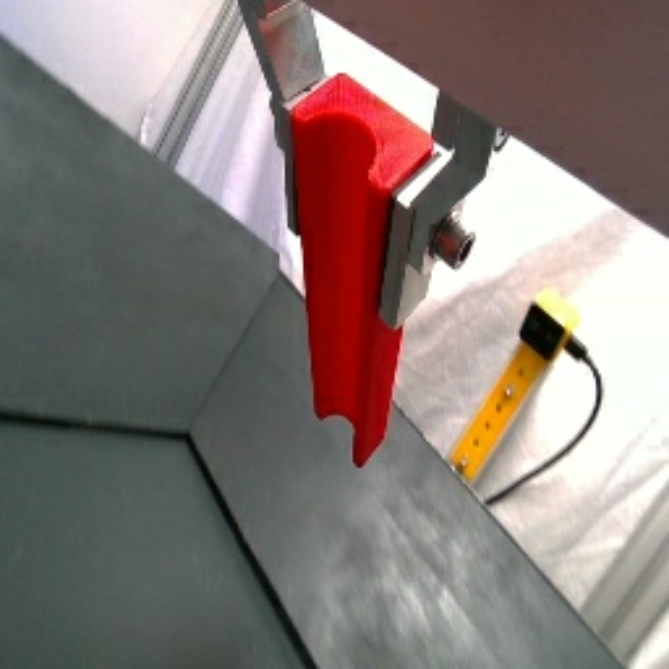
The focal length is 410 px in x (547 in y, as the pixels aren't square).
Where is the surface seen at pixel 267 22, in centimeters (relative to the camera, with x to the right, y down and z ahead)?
(-1.7, -6.7, 11.5)

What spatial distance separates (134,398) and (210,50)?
721mm

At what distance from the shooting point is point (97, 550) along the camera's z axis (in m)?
0.271

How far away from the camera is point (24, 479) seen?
270 mm

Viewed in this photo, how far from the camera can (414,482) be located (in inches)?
16.32

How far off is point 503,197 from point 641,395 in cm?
23.5

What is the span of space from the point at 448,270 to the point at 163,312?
0.351 metres

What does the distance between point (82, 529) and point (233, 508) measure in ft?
0.448

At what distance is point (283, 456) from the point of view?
1.371 ft

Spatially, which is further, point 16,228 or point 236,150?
point 236,150

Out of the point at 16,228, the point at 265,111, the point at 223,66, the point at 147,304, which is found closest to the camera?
the point at 16,228

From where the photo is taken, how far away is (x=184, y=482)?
38.2 centimetres

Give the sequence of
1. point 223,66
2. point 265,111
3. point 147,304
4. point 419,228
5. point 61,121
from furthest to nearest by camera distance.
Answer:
point 223,66 > point 265,111 > point 147,304 > point 61,121 > point 419,228

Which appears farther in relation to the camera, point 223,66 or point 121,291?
point 223,66

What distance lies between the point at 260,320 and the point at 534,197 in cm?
36.5

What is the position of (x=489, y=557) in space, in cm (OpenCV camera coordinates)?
(15.2, 15.4, 37.8)

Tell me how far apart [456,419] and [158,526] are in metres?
0.368

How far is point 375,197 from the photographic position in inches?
4.39

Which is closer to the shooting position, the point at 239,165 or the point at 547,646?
the point at 547,646

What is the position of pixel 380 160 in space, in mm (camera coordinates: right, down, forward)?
(15, -36, 112)

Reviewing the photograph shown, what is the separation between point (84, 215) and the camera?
344 millimetres

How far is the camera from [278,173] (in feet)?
2.461

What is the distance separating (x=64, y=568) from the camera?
247 millimetres
